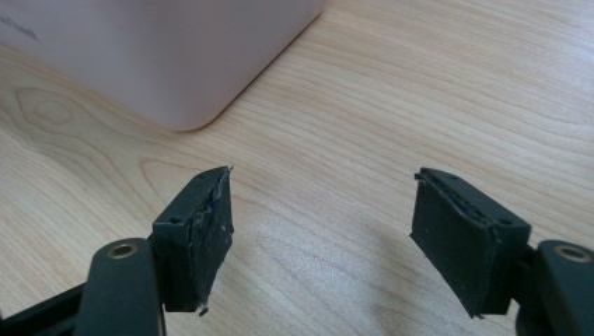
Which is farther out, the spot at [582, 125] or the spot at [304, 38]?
It would be the spot at [304, 38].
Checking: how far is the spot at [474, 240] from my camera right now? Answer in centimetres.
It's roughly 6.8 cm from the lens.
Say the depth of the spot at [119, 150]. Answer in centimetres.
About 14.8 cm.
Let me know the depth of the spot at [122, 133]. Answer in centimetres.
Maybe 15.4 cm.
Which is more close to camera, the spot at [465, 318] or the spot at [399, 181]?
The spot at [465, 318] sits closer.
